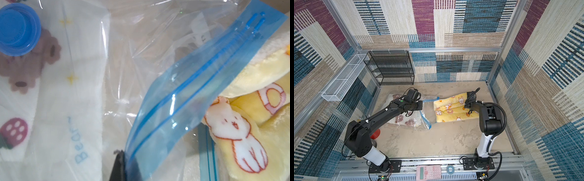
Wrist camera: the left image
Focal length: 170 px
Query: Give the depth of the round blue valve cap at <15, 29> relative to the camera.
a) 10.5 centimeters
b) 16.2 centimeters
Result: b
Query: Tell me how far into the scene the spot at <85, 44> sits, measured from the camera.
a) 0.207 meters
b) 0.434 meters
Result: a
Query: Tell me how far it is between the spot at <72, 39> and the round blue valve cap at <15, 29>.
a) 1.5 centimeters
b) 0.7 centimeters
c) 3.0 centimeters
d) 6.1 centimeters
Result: d
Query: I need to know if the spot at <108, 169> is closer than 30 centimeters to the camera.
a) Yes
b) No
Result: a
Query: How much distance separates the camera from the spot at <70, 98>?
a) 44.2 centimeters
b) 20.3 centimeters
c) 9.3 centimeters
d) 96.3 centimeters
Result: b
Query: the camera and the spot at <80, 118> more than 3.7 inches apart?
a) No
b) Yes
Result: b
